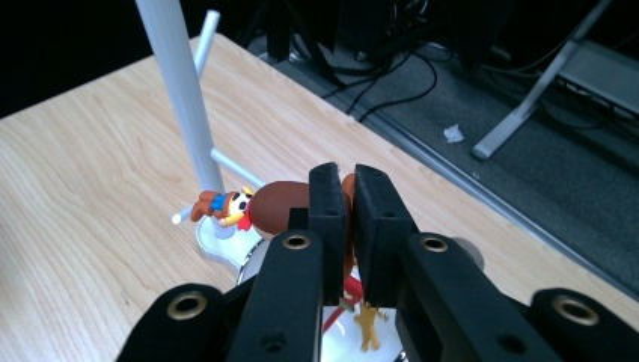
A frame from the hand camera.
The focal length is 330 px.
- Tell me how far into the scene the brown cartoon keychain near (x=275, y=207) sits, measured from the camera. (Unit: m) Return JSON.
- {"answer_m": 0.119}
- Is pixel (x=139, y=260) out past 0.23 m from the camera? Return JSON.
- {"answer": true}
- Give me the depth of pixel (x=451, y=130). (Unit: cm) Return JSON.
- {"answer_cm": 138.4}
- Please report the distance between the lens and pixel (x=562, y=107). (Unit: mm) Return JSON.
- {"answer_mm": 1560}
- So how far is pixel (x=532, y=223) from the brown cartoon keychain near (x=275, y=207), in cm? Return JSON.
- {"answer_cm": 130.0}
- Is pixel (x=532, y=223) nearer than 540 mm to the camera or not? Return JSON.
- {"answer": false}
